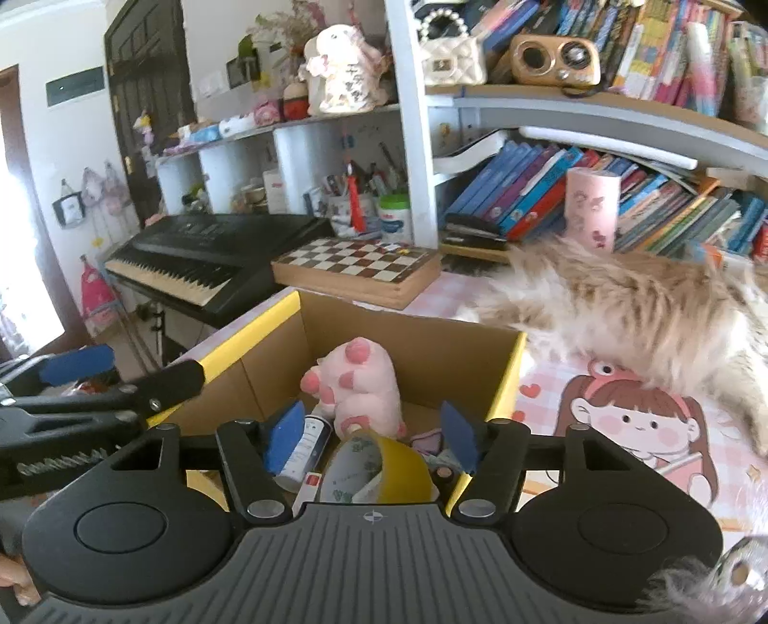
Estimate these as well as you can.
1. If the hand sits mid-frame, which side of it, left or right, has more room to spare because of the black keyboard at pixel (x=206, y=267)?
right
2. With the gripper at the image centre, which of its sides is more likely to bump the black keyboard at pixel (x=206, y=267), left or right?
left
